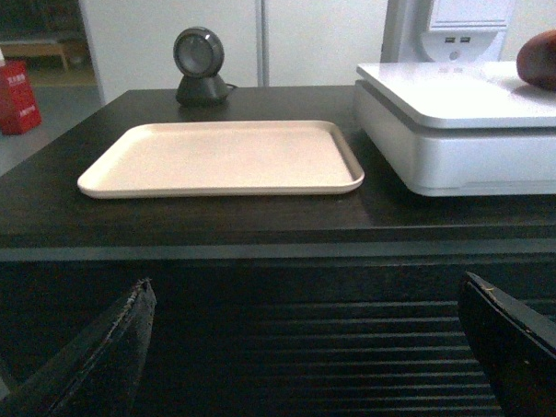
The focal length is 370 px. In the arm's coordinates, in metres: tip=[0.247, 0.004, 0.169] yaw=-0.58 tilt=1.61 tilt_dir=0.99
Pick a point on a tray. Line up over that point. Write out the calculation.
Tray: at (248, 156)
Spot straight below the gripper: below the image
Gap right in the image ≈ -0.035 m
Gap up in the image ≈ 0.369 m
Image right, in the arm's axes = (cos(yaw), sin(yaw)) = (cos(-0.58), sin(-0.58)) = (0.836, -0.548)
Image up, in the arm's axes = (-sin(yaw), cos(yaw)) = (0.548, 0.836)
Move = gap right · image right + gap up · image up = -0.035 · (0.836, -0.548) + 0.369 · (0.548, 0.836) = (0.173, 0.328) m
Target = tip + move = (0.247, 0.004) + (0.173, 0.328) = (0.420, 0.332) m
Distance to move = √(0.173² + 0.328²) = 0.371 m
Lined up already (within 0.02 m)? 0.371 ≥ 0.02, so no
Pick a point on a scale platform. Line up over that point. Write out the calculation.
Scale platform: at (458, 129)
Spot straight below the gripper: below the image
Gap right in the image ≈ 0.153 m
Gap up in the image ≈ 0.233 m
Image right, in the arm's axes = (cos(yaw), sin(yaw)) = (cos(-0.58), sin(-0.58)) = (0.836, -0.548)
Image up, in the arm's axes = (-sin(yaw), cos(yaw)) = (0.548, 0.836)
Move = gap right · image right + gap up · image up = 0.153 · (0.836, -0.548) + 0.233 · (0.548, 0.836) = (0.256, 0.111) m
Target = tip + move = (0.247, 0.004) + (0.256, 0.111) = (0.503, 0.115) m
Distance to move = √(0.256² + 0.111²) = 0.279 m
Lined up already (within 0.02 m)? 0.279 ≥ 0.02, so no
